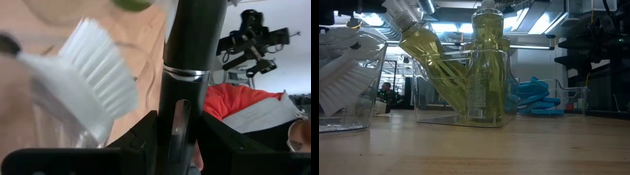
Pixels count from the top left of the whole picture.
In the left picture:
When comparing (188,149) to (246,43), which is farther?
(246,43)

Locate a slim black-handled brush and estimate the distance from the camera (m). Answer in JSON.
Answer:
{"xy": [191, 53], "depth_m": 0.072}

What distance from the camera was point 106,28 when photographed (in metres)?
0.287

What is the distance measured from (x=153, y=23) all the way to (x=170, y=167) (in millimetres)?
411

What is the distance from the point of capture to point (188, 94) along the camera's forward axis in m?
0.077

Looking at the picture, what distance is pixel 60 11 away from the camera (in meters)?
0.220

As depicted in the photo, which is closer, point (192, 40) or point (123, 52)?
point (192, 40)

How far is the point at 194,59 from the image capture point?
2.87 inches

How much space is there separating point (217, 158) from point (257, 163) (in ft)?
0.073

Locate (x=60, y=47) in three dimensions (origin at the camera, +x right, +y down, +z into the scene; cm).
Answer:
(-13.2, -5.8, 21.4)

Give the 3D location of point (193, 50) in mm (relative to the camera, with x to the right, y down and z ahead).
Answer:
(17, -18, 72)

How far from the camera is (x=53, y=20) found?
0.211m

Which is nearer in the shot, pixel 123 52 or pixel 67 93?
pixel 67 93

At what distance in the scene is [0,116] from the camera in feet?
0.513

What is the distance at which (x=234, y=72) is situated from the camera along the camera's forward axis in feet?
7.473

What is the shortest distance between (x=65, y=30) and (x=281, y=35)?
0.726 metres

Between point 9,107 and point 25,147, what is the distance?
0.046 meters

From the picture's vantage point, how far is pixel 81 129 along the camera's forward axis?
179mm
